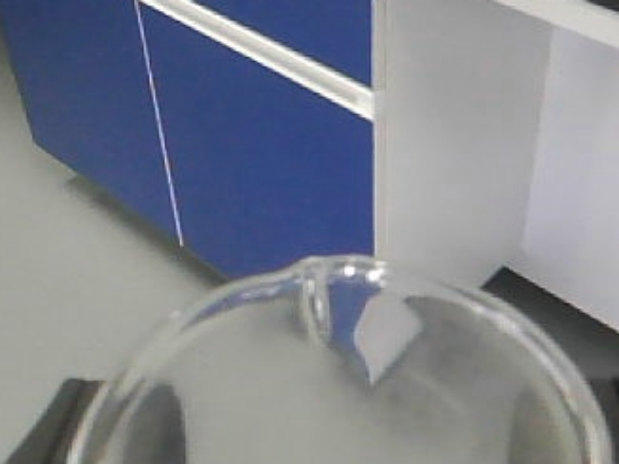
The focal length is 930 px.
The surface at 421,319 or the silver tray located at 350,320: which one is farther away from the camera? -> This image doesn't seem to have a silver tray in it.
In terms of depth, which comes first from the camera: the surface at 587,209 or the surface at 89,144? -> The surface at 587,209
How far off is the surface at 610,99 from whoever took this picture? Roughly is fine. -> 1.2 m
What distance is there between the surface at 163,194 and the blue cabinets located at 248,144? Roughly is fine. -> 0.3 m
